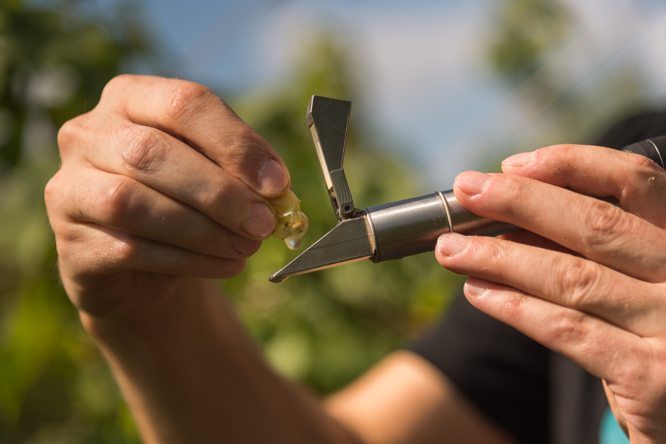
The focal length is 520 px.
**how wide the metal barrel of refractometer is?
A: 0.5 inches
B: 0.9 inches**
B: 0.9 inches

